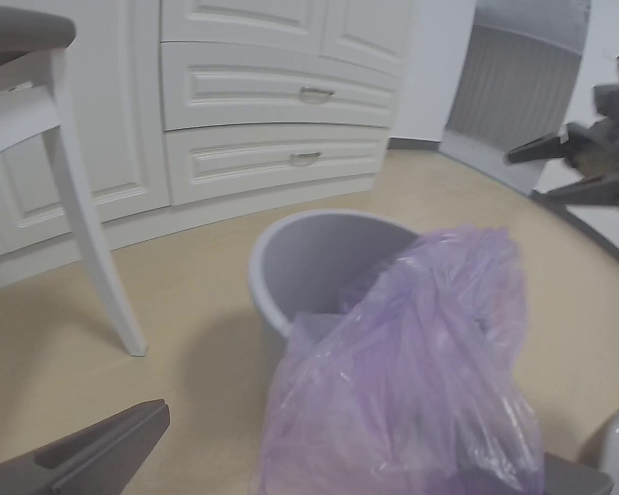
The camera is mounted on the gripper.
Input: At what distance from the camera does the spot at <437, 223> appear? Tell me briefly.
Output: Seen from the camera, the spot at <437, 223> lies at a depth of 95.6 cm.
Input: Check: the spot at <200, 469> nearer than 40 cm to camera? Return a boolean.
Output: True
Input: Quick check: how far is the spot at <65, 202> from the spot at <483, 97>? Tell me briefly.
Output: Measured point to point, the spot at <65, 202> and the spot at <483, 97> are 730.7 cm apart.
Input: The spot at <520, 368> is it farther from camera than the spot at <65, 202>? Return a boolean.
Output: True
Input: Straight-line distance, the spot at <69, 268> to the spot at <437, 223>? Tell me briefly.
Output: Taking depth into account, the spot at <69, 268> and the spot at <437, 223> are 115.8 cm apart.
Input: Using depth, how far is the spot at <85, 239> from the spot at <520, 368>? Tell me briefly.
Output: Straight-line distance, the spot at <85, 239> to the spot at <520, 368>: 77.7 cm.
